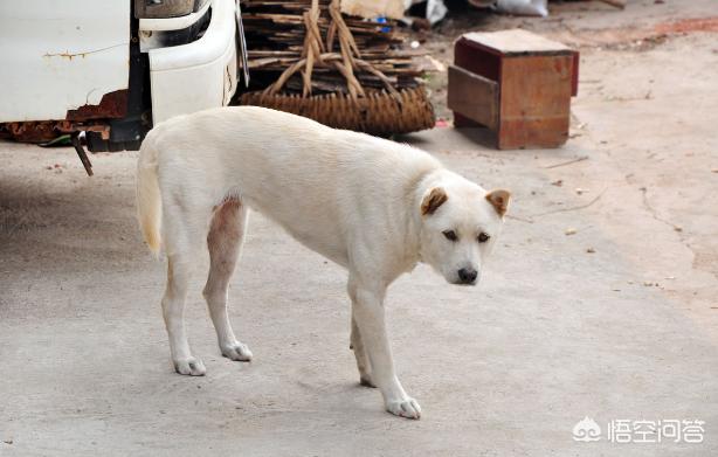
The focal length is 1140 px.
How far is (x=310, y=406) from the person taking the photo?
4.16 metres

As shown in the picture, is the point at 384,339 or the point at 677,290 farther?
the point at 677,290

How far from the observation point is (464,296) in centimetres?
530

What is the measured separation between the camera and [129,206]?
21.2ft

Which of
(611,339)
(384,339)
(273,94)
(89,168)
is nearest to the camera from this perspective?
(384,339)

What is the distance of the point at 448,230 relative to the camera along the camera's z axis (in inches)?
151

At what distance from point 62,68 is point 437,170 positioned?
181 centimetres

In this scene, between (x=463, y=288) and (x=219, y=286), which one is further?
(x=463, y=288)

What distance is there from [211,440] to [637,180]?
4087mm

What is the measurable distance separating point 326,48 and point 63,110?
10.7 feet

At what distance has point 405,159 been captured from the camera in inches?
162

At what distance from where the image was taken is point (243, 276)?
5.52 meters

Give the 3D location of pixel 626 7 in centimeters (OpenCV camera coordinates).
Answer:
(296, -245, 1259)

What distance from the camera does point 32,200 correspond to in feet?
21.3

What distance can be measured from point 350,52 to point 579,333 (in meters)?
3.55

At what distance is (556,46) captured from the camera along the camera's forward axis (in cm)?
796

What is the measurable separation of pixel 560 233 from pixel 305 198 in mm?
2407

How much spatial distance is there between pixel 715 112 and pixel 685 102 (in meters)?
0.36

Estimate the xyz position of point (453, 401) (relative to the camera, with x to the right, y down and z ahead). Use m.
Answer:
(0.35, 0.64, 4.20)

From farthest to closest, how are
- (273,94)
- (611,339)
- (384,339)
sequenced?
1. (273,94)
2. (611,339)
3. (384,339)

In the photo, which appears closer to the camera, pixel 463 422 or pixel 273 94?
pixel 463 422

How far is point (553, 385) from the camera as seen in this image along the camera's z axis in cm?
435

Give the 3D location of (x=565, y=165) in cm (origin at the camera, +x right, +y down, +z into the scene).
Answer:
(137, -42, 753)
